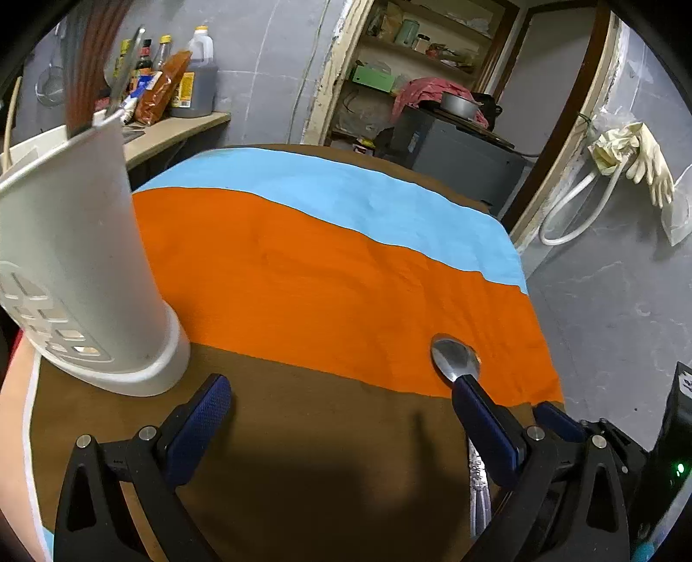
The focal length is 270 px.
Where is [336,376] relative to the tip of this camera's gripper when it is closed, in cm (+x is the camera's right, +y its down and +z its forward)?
(-0.3, 1.0, 2.3)

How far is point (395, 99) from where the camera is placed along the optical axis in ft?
4.59

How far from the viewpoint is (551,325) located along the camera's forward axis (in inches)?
25.57

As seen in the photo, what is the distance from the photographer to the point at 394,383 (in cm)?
16.2

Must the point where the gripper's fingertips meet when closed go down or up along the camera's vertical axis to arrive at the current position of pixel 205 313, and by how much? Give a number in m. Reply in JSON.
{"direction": "up", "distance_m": 0.027}

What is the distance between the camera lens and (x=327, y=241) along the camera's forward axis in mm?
231

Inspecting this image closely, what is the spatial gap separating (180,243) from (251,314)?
9.0 cm

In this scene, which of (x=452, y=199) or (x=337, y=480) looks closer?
(x=337, y=480)

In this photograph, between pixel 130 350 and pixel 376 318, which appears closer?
pixel 130 350

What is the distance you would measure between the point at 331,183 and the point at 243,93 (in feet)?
1.59

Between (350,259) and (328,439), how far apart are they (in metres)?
0.15

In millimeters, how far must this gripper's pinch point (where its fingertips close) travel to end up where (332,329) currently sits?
48

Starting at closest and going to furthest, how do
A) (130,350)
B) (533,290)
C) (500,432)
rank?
(500,432), (130,350), (533,290)

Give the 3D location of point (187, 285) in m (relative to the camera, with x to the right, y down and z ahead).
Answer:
(-0.106, -0.011, 0.161)

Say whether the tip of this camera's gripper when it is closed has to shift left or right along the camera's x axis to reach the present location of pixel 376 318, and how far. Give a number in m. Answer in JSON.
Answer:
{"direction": "right", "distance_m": 0.025}

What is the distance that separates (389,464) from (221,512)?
0.299 feet

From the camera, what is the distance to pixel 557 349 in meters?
0.60

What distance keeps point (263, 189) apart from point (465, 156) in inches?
38.32

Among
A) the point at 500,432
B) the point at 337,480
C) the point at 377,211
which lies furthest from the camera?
the point at 377,211

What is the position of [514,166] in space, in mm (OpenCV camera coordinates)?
(756, -595, 881)

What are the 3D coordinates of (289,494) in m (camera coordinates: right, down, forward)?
(-0.025, 0.093, 0.102)

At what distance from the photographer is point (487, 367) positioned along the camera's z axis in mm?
195

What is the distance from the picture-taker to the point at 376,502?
108mm

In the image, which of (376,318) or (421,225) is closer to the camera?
(376,318)

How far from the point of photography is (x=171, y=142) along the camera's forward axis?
1.150ft

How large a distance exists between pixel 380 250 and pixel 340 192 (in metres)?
0.09

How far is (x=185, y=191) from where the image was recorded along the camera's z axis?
8.35 inches
